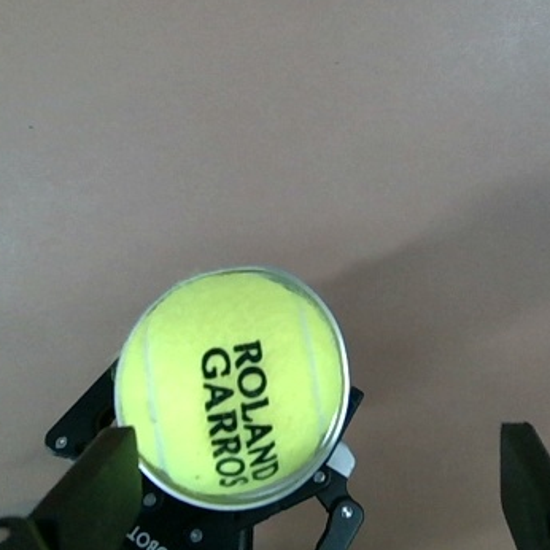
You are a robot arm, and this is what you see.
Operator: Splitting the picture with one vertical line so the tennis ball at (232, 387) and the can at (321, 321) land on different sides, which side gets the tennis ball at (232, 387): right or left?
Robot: Left.
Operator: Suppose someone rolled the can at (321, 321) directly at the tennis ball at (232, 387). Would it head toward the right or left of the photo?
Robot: Left.
